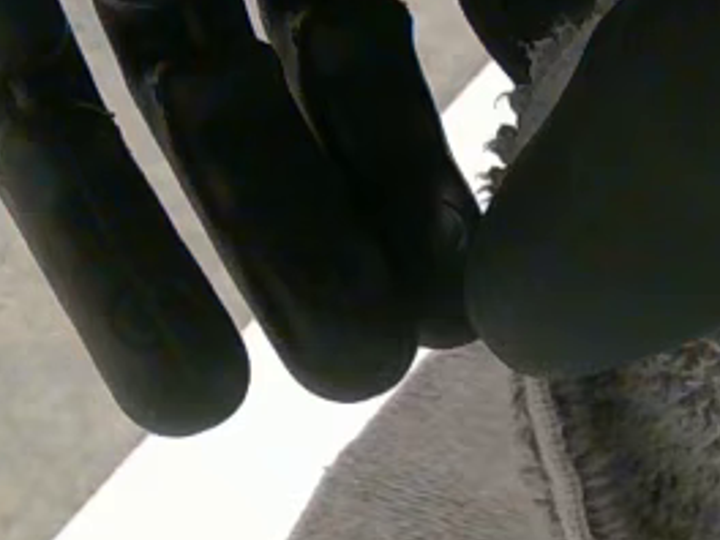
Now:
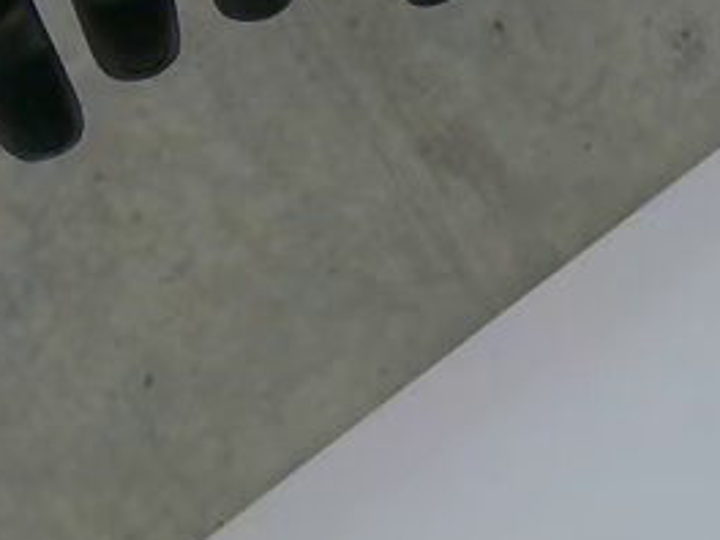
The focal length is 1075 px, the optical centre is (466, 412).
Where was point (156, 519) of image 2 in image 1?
[28, 499]
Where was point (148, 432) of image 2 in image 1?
[2, 417]
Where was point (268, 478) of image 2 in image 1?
[129, 439]
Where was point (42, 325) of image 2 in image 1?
out of view
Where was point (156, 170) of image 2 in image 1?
out of view
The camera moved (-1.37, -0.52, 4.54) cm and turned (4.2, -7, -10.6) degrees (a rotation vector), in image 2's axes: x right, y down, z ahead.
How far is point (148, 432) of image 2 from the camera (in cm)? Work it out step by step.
Match in image 1: (2, 417)
Lens distortion: small
Without the rotation = (2, 417) rotated by (-4.2, 7, 10.6) degrees = (149, 424)
Parallax in y = 424 - 432 = -8 px, too small to triangulate
Estimated depth ≈ 64.8 cm
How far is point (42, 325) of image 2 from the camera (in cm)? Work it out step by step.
Match in image 1: out of view, so can't triangulate
Estimated depth ≈ 61.9 cm
